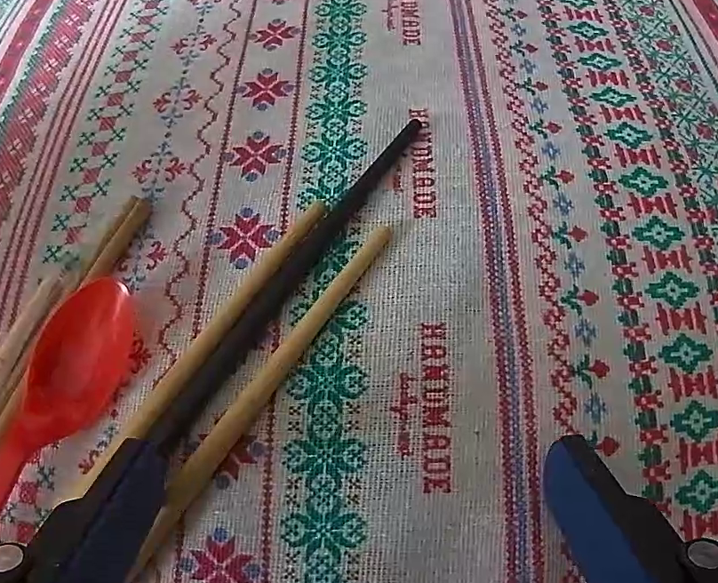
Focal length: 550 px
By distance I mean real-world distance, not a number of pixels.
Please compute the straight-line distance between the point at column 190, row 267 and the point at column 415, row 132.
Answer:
0.08 m
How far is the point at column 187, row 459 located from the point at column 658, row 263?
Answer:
0.13 m
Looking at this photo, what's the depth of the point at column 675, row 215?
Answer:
0.14 m
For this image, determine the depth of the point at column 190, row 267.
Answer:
0.14 m
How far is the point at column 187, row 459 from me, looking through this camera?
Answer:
0.12 m
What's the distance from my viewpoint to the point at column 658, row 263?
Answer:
0.13 m
